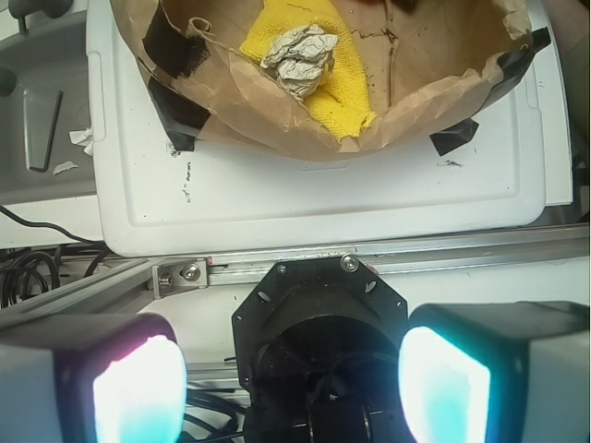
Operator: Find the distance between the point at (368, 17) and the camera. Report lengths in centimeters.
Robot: 25.8
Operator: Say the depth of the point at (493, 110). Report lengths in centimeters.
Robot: 25.8
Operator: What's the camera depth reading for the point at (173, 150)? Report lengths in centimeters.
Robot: 26.5
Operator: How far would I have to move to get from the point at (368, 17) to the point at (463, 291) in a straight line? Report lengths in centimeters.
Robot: 25.5
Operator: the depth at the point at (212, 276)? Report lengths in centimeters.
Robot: 26.5
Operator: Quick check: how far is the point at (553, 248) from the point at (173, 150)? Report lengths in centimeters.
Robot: 35.6
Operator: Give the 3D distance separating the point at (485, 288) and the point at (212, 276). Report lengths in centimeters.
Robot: 24.0
